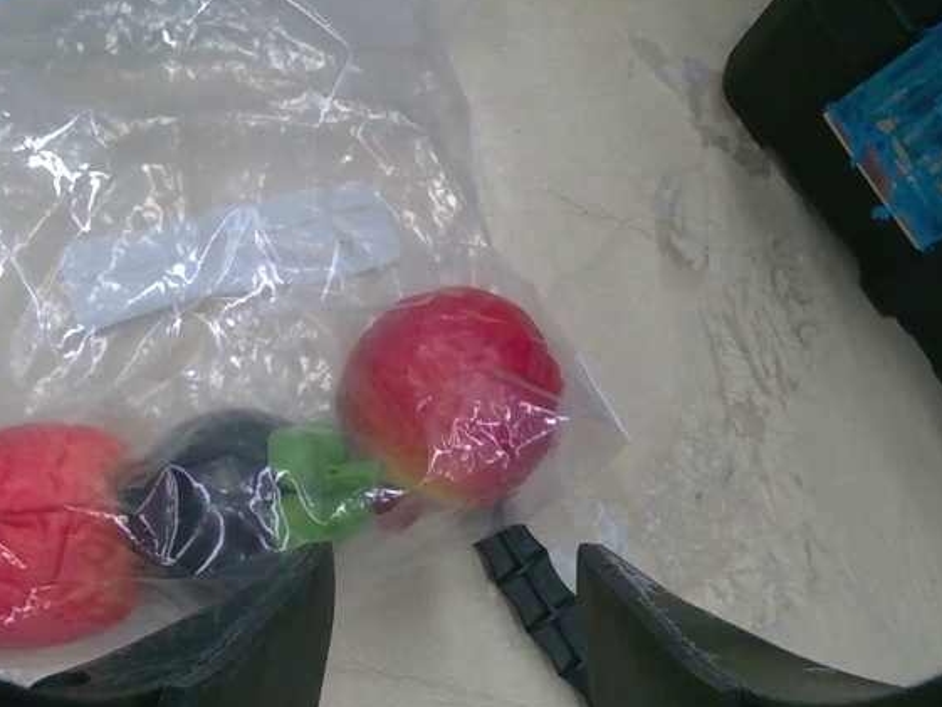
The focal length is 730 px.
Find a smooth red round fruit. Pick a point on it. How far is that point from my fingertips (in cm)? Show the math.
Where the fingertips would meet: pixel (454, 553), depth ≈ 14.6 cm
Smooth red round fruit: pixel (0, 531), depth ≈ 18.7 cm
Forward = object depth - fingertip depth = 18.7 - 14.6 = 4.1 cm
Right of the fingertips ≈ -11.8 cm
Down from the fingertips ≈ 0.5 cm
Straight-line distance = √(forward² + right² + down²) = √(4.1² + (-11.8)² + 0.5²) = 12.5 cm
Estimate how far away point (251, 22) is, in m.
0.304
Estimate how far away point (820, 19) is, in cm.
26.8
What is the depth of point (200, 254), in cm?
27.6
